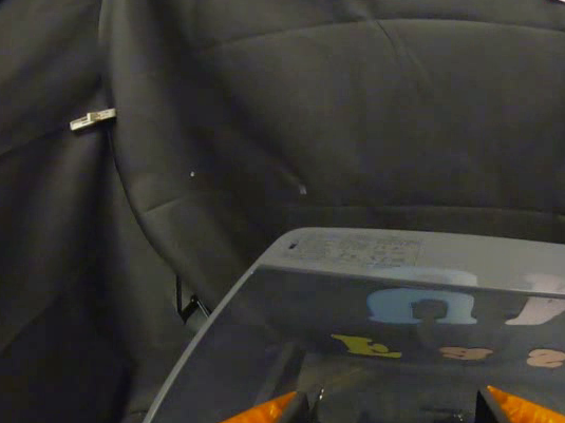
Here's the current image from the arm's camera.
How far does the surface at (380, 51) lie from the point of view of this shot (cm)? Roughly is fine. approximately 47 cm
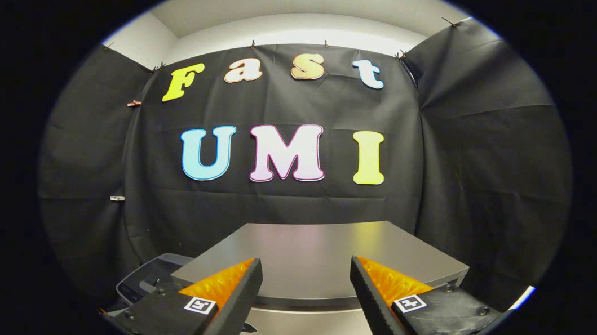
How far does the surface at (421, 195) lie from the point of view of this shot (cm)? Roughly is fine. approximately 76 cm
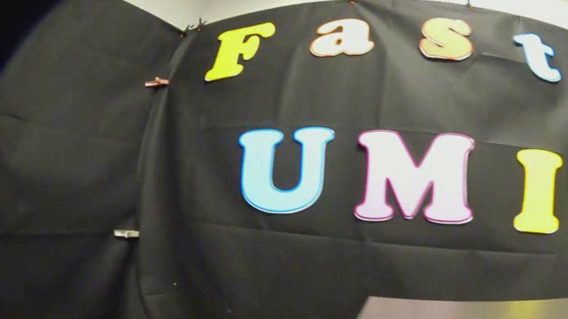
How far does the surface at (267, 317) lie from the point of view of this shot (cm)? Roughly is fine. approximately 79 cm
